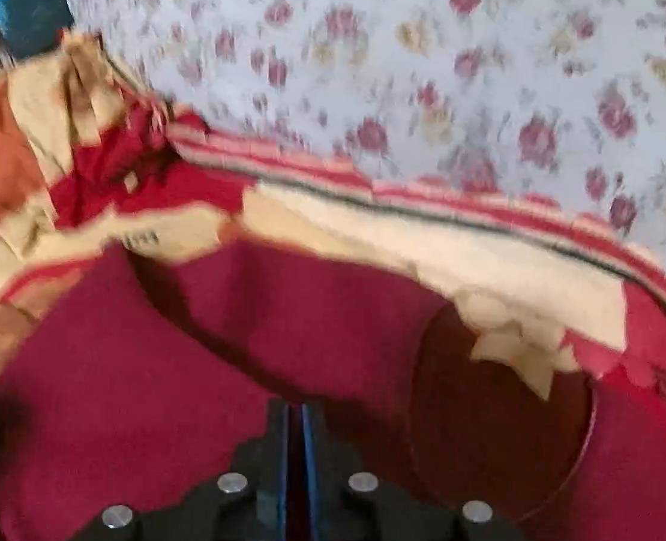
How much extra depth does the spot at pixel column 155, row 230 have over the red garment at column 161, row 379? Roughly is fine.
108 millimetres

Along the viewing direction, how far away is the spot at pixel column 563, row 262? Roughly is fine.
191 millimetres

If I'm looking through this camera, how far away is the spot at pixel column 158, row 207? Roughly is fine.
269 millimetres

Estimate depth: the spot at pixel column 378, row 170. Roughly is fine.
245 millimetres

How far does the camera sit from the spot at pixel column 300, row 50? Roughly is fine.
246 millimetres

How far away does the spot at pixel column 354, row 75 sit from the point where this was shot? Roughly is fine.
232 millimetres

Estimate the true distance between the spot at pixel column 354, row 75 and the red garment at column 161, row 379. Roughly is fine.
224 millimetres

